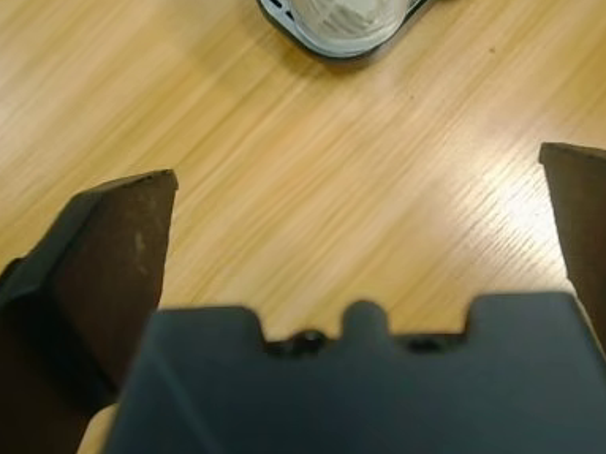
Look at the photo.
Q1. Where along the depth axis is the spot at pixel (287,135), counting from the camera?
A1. 26.5 cm

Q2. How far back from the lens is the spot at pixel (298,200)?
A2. 26.1 cm

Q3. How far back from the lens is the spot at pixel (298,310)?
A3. 25.5 cm

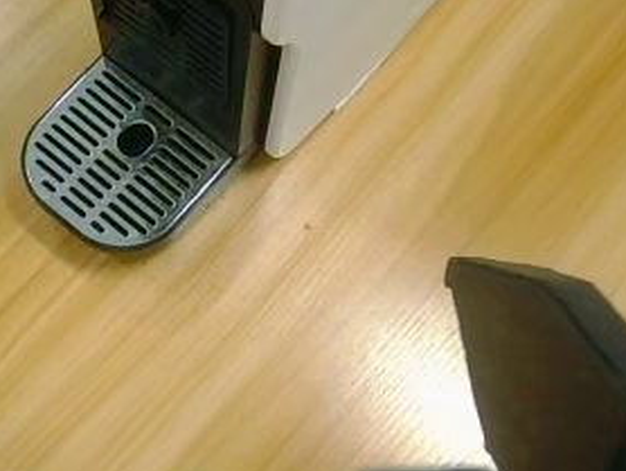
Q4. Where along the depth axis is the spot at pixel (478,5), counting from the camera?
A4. 40.1 cm

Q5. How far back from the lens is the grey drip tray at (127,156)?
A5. 31.0 cm

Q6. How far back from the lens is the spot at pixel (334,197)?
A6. 34.8 cm

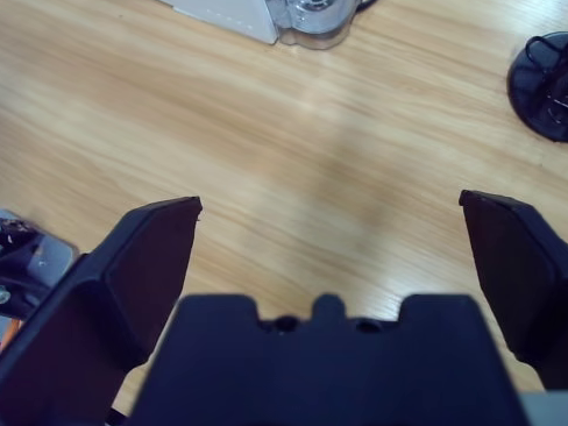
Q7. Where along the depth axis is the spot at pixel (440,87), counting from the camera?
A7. 32.0 cm

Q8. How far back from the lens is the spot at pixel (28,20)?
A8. 43.7 cm

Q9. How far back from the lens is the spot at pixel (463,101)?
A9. 31.3 cm

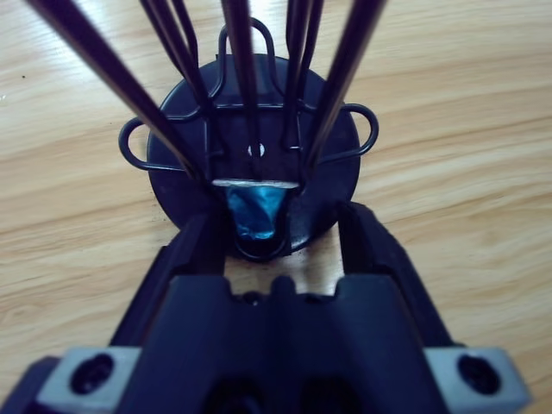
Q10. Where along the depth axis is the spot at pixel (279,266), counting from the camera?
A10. 13.5 cm

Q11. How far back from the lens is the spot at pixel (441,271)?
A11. 13.9 cm

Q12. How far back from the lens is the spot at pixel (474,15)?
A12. 15.8 cm

